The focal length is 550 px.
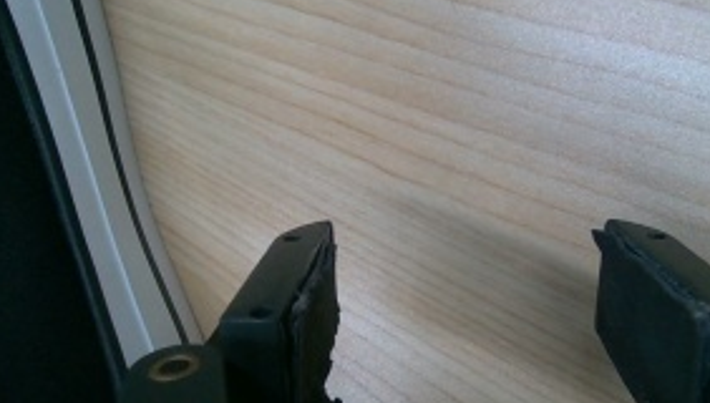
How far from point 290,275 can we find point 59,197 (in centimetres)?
6.7

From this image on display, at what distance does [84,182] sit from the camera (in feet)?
0.42

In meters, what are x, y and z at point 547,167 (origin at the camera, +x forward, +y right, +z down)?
(0.121, 0.044, -0.008)

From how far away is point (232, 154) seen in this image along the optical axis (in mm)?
146

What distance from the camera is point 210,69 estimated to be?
0.15 meters

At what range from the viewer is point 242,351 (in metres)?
0.07

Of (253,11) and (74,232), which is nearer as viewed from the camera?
(74,232)

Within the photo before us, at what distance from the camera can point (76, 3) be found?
0.499 feet

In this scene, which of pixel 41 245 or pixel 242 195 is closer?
pixel 41 245

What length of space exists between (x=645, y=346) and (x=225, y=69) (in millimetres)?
120

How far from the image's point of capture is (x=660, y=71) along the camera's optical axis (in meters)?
0.12

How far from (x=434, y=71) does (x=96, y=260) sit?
0.281ft

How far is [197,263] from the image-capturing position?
0.15 metres

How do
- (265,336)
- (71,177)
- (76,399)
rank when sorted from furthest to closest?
(71,177) → (76,399) → (265,336)

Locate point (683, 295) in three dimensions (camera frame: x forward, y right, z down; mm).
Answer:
(66, 43, 12)

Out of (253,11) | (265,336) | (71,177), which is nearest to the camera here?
(265,336)

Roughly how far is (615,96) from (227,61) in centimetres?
9.8

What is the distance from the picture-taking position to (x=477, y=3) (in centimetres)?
13.1

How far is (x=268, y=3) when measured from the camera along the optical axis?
14.8 centimetres

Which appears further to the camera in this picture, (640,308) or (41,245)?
(41,245)

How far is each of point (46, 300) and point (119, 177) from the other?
40 mm

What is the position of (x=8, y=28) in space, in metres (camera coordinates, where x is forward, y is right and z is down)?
(0.132, -0.076, -0.038)

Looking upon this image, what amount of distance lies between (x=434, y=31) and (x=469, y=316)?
6.9 centimetres
